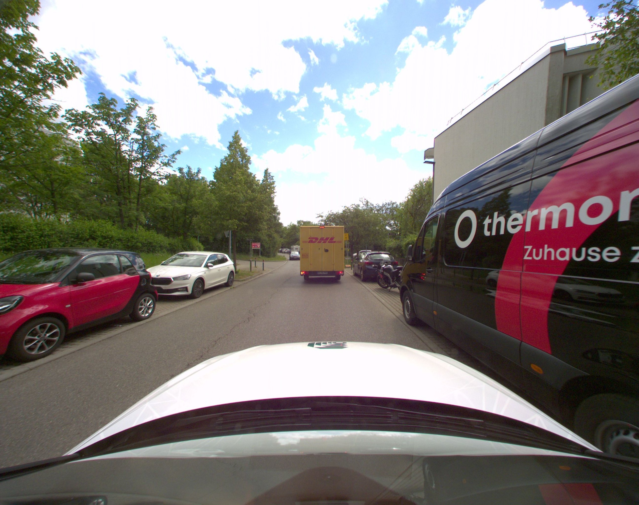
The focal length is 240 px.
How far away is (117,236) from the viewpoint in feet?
43.3

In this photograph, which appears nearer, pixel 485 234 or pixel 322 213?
pixel 485 234

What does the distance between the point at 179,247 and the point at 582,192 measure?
22270 millimetres

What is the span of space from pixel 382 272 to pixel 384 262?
0.42 m

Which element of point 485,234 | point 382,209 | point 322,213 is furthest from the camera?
point 382,209

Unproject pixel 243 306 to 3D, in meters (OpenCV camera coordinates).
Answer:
(-2.26, 1.52, 6.69)

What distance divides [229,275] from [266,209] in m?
5.71

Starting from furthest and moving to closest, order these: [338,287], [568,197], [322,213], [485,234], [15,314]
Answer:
[322,213] → [338,287] → [15,314] → [485,234] → [568,197]

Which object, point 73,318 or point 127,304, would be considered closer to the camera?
point 73,318

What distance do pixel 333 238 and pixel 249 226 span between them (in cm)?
613

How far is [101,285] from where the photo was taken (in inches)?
168

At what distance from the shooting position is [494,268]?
2346mm

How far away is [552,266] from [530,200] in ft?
1.82

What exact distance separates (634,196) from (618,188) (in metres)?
0.09

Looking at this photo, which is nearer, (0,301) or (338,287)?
(0,301)

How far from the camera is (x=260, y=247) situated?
35.4 m

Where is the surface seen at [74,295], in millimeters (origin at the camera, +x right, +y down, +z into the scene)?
(-3993, 703, 3822)

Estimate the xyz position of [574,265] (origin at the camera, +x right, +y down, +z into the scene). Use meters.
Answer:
(1.67, 0.09, 1.59)

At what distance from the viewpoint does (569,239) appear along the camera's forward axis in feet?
5.40

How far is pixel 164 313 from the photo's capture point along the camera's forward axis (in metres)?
5.85

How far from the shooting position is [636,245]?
1.30 meters

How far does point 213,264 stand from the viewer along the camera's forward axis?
867 centimetres

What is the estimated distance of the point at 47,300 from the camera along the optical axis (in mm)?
3481
